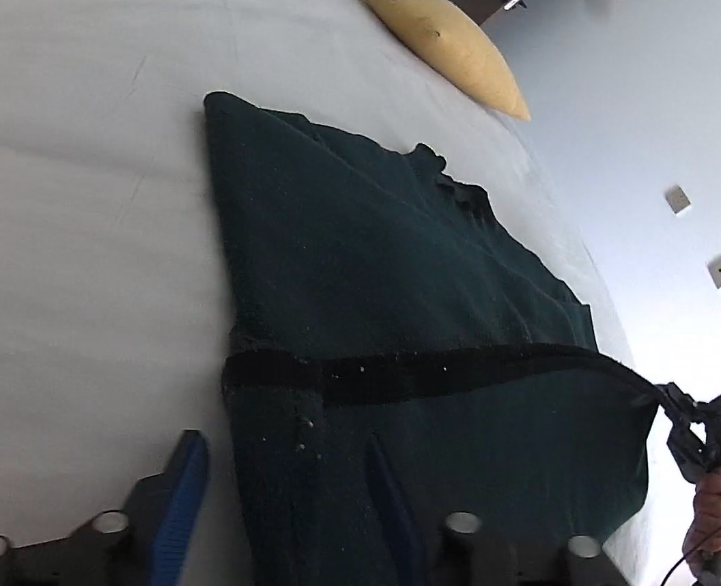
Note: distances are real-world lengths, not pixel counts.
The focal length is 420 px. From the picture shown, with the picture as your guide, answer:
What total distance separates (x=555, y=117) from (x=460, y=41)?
1487mm

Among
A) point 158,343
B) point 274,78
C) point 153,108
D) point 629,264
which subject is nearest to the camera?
point 158,343

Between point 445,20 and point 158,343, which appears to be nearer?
point 158,343

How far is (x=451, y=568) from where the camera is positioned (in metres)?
0.063

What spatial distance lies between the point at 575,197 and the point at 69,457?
78.97 inches

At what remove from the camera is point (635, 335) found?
142.9 centimetres

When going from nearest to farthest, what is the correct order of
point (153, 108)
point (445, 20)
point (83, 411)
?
point (83, 411)
point (153, 108)
point (445, 20)

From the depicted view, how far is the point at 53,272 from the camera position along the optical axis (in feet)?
0.321

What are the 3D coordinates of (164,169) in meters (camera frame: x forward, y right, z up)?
(0.147, -0.074, 0.050)

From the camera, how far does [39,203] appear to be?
0.337ft

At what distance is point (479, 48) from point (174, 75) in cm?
68.4

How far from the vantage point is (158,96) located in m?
0.162

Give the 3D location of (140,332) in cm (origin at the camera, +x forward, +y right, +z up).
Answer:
(11.1, -6.4, -1.1)

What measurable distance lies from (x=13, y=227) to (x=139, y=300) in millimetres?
48

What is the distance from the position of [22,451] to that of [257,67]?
0.776 ft

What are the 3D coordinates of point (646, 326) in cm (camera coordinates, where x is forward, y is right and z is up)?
(139.9, 116.7, -9.7)

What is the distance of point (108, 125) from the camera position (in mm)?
136

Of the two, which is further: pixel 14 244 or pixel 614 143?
pixel 614 143

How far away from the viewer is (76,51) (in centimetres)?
13.8

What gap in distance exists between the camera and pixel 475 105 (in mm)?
719

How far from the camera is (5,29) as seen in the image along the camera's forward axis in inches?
4.35

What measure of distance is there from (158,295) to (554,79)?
232.3 centimetres

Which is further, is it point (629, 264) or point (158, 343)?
point (629, 264)
